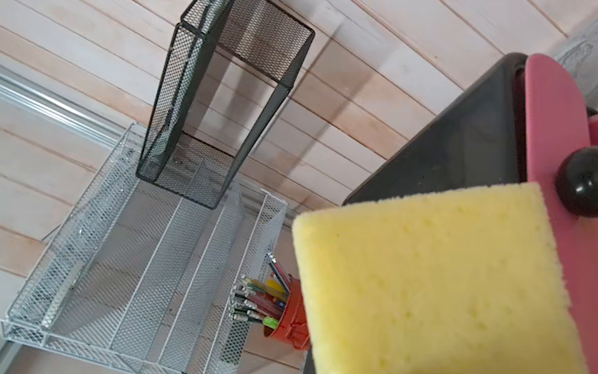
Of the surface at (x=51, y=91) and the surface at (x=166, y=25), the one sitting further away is the surface at (x=51, y=91).
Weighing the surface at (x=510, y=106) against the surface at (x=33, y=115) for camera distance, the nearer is the surface at (x=510, y=106).
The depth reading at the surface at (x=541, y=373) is 9.7 cm.
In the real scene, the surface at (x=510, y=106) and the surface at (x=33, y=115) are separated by 87.5 cm, point to point.
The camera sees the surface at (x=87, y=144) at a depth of 87.6 cm.
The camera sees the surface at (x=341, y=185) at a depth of 83.7 cm.
